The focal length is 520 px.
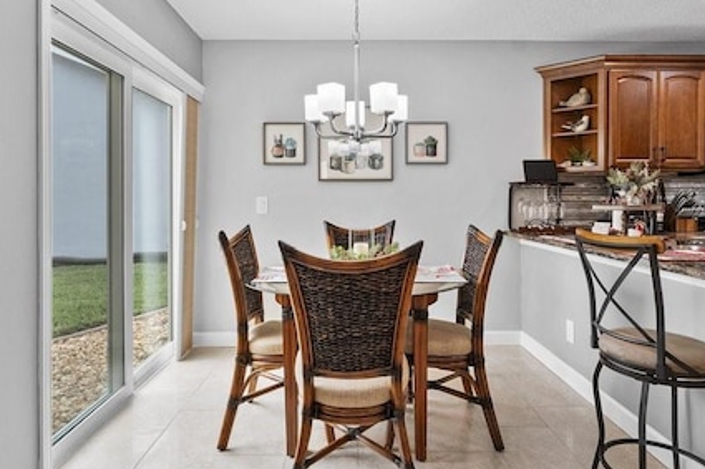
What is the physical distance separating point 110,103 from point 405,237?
238 cm

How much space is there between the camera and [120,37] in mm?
2666

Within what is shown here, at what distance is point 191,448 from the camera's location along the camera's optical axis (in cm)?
254

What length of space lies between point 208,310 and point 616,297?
2.98 metres

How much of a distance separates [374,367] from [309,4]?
2491mm

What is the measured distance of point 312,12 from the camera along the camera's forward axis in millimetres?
3520

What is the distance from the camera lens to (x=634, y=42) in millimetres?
4200

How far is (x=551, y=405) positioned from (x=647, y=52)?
3057 mm

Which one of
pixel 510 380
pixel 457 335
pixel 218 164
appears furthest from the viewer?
pixel 218 164

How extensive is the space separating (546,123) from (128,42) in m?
3.15

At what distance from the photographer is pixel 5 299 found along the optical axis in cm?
183

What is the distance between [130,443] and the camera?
261 cm

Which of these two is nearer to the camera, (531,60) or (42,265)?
(42,265)

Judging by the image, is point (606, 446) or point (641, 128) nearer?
point (606, 446)

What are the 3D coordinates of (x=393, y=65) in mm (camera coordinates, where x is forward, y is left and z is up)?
(4213, -340, 1390)

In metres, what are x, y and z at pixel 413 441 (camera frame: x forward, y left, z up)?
(2.57, -0.30, -0.99)

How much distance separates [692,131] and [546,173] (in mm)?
1153

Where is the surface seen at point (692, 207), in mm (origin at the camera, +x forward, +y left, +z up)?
(4291, -2812, 225)

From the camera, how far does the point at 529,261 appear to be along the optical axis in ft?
13.3

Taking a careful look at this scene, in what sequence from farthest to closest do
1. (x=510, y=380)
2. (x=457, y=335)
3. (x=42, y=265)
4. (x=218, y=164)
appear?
(x=218, y=164), (x=510, y=380), (x=457, y=335), (x=42, y=265)

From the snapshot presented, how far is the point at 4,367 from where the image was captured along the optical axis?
183 centimetres

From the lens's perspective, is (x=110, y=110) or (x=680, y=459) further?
(x=110, y=110)

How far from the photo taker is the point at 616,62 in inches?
153
